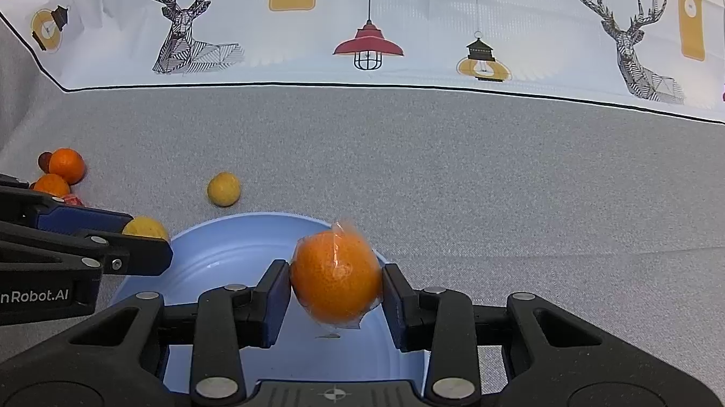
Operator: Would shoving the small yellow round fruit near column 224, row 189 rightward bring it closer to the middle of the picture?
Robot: yes
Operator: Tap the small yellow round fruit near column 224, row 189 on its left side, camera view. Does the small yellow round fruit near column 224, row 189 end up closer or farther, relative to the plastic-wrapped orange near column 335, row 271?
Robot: closer
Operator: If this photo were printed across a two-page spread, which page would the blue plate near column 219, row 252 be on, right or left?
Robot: left
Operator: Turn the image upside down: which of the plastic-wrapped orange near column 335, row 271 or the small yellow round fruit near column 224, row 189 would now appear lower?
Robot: the small yellow round fruit
